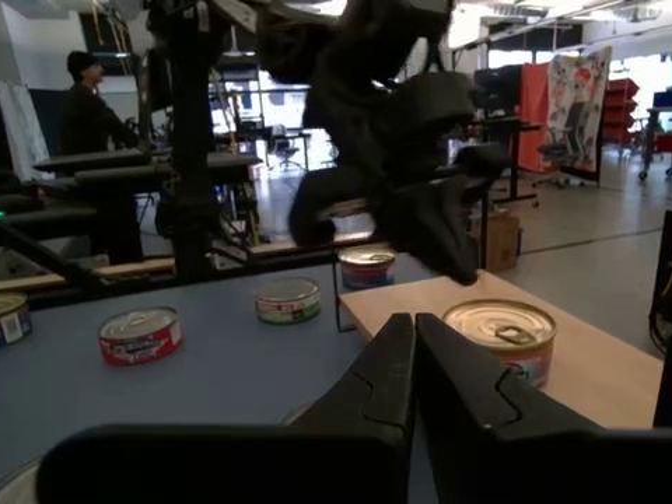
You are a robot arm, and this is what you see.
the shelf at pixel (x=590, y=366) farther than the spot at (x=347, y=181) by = 48 millimeters
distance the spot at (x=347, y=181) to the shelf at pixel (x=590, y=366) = 248 millimeters
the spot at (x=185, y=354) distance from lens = 518 millimeters
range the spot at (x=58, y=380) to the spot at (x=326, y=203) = 378 millimeters
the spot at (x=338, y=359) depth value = 484 millimeters
